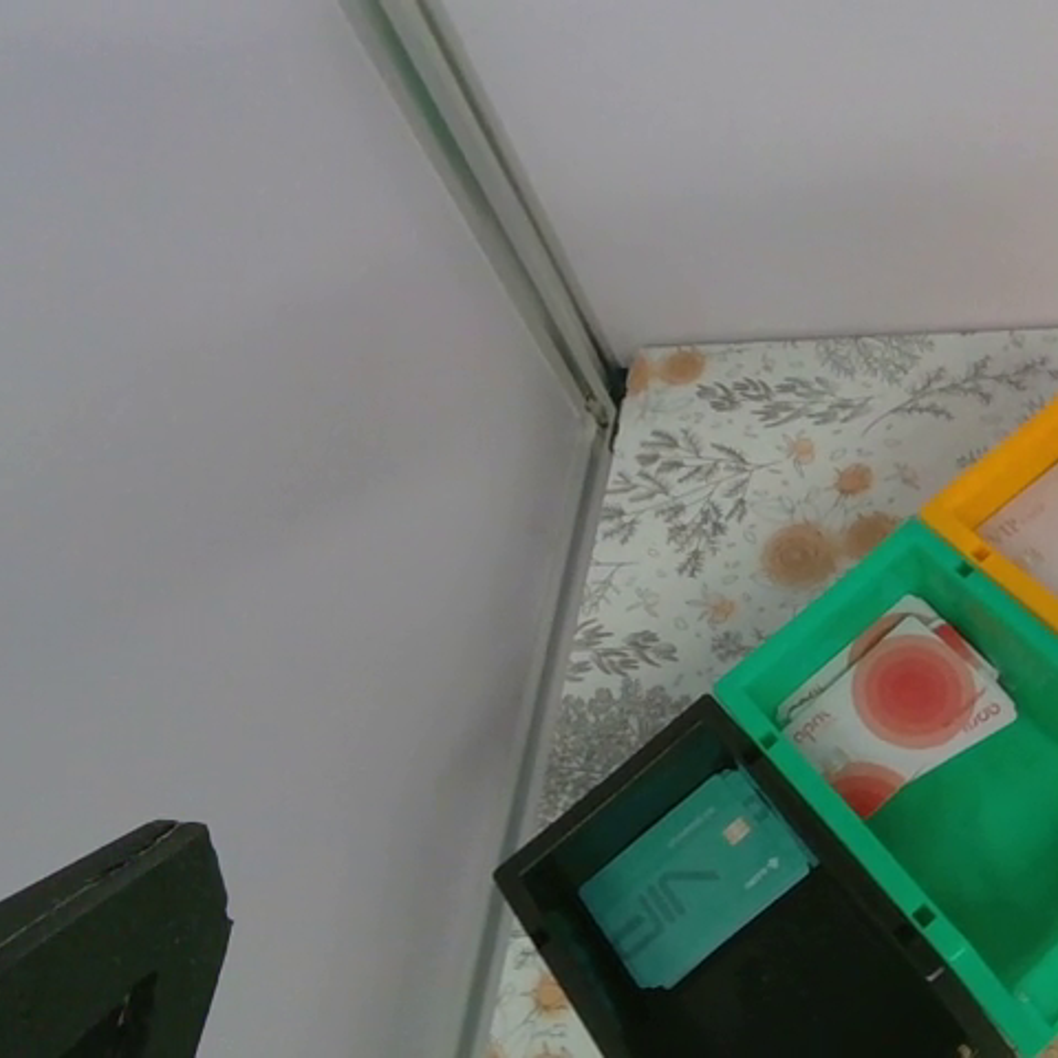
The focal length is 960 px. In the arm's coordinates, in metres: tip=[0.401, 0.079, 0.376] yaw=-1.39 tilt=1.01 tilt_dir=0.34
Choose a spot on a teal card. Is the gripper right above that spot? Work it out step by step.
Teal card: at (715, 860)
Going straight down, the gripper lands at: (900, 1051)
Gap right in the image: about -0.071 m
Gap up in the image: about 0.077 m
Image right, in the arm's axes = (cos(yaw), sin(yaw)) = (cos(-1.39), sin(-1.39)) = (0.180, -0.984)
Image up, in the arm's axes = (-sin(yaw), cos(yaw)) = (0.984, 0.180)
Move = gap right * image right + gap up * image up = -0.071 * (0.180, -0.984) + 0.077 * (0.984, 0.180) = (0.063, 0.084) m
Goal = tip + move = (0.401, 0.079) + (0.063, 0.084) = (0.464, 0.163) m
Distance to move = sqrt(0.063^2 + 0.084^2) = 0.105 m
Lined up (within 0.02 m)? 0.105 >= 0.02, so no
